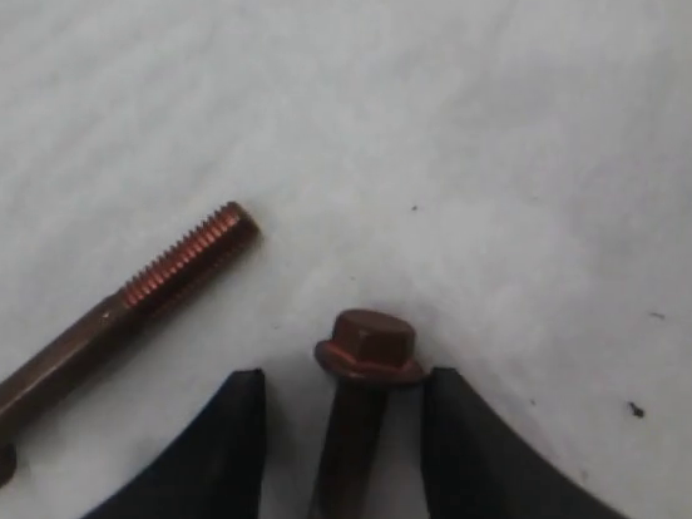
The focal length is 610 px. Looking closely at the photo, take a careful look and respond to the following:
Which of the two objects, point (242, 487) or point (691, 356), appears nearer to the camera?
point (242, 487)

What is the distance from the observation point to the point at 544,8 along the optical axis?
11.7cm

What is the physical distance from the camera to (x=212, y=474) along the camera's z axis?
78mm

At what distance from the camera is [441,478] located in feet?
0.307

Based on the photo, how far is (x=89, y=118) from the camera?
4.61 inches

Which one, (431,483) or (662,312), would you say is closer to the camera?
(431,483)

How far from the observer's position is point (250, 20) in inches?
4.57

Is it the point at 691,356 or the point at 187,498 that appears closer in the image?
the point at 187,498

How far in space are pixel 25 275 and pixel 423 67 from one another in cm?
8.7

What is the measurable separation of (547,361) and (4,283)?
0.108m

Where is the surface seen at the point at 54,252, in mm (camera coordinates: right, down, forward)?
(-56, -1, 120)

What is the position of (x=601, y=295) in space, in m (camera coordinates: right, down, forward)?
(0.051, 0.007, 0.123)

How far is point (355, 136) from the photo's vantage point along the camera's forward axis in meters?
0.119

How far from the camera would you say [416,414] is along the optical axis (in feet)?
0.383

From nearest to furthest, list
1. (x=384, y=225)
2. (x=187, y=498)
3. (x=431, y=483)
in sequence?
(x=187, y=498) < (x=431, y=483) < (x=384, y=225)

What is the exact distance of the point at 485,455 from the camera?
8.3 centimetres

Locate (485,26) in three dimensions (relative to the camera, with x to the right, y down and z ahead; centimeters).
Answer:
(2.7, -4.5, 11.7)

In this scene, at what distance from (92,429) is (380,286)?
0.207 ft

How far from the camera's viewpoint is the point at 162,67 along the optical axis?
117 mm

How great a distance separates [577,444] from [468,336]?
31 millimetres

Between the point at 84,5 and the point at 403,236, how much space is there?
0.075m

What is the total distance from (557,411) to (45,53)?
4.80 inches

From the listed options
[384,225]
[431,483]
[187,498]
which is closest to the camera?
[187,498]
